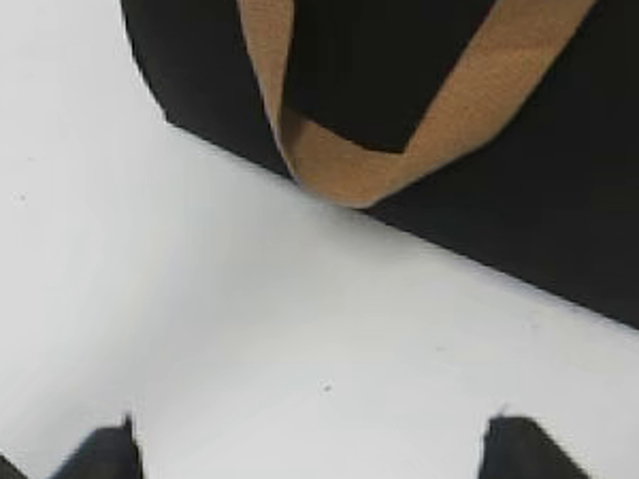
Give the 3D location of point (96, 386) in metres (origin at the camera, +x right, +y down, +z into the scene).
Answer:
(-0.089, 0.059, 0.418)

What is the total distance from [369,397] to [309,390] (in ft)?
0.077

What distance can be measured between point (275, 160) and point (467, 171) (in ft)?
0.344

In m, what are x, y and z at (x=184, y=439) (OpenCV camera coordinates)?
(-0.052, 0.077, 0.401)

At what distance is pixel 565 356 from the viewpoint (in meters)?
0.385

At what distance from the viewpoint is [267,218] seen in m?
0.438

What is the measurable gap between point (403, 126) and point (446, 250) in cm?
6.6

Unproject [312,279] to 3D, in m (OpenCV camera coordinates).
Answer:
(-0.003, 0.016, 0.421)

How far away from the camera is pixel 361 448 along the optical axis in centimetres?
38.5

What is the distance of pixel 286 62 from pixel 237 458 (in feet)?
0.489

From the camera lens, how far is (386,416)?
1.277ft

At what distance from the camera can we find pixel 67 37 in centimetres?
50.3

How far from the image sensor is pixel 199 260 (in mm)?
435

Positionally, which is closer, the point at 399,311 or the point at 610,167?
the point at 610,167

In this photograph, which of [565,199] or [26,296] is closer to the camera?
[565,199]

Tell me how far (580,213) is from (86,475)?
0.887 ft

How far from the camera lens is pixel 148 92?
47.9 cm

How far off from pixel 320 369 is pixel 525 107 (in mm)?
136

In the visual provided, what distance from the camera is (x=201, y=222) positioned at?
443 mm

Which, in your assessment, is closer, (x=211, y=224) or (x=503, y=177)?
(x=503, y=177)

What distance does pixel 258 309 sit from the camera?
0.420 m
